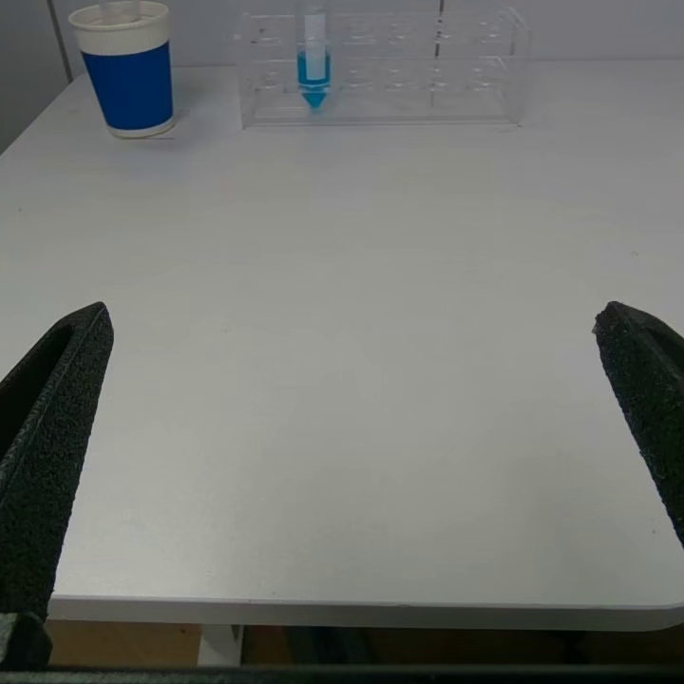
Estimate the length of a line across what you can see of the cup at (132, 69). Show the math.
Real size ≈ 6.7 cm
Opposite edges: (88, 74), (170, 66)
Size in the image = √((170 − 88)² + (74 − 66)²) = 82 px
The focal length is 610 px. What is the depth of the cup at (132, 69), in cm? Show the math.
Distance from the camera = focal length × real size ÷ size in the image = 610 × 6.7 ÷ 82 = 49.8 cm
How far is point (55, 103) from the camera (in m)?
0.619
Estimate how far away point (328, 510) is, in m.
0.243
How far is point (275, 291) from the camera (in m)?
0.355
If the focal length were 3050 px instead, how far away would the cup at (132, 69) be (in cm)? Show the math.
Distance from the camera = focal length × real size ÷ size in the image = 3050 × 6.7 ÷ 82 = 249.2 cm
